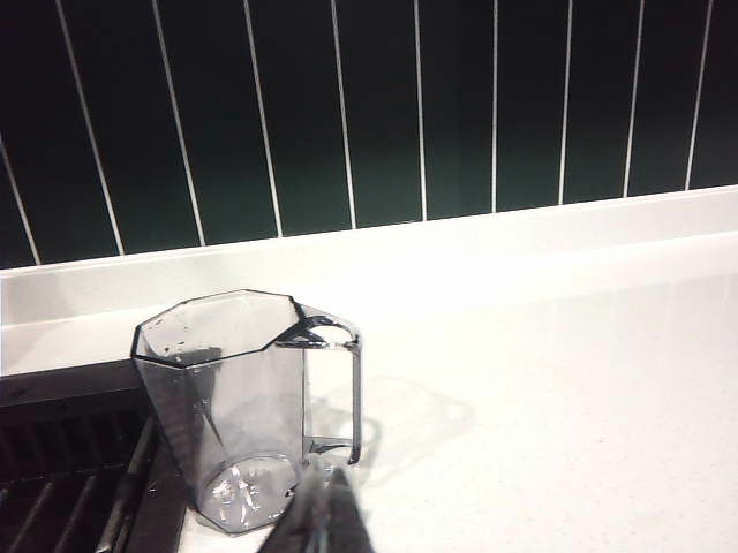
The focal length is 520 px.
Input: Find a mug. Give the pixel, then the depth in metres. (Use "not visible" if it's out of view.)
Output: (249, 402), 0.23 m
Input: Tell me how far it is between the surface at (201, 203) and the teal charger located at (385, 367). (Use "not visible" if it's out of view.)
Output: not visible
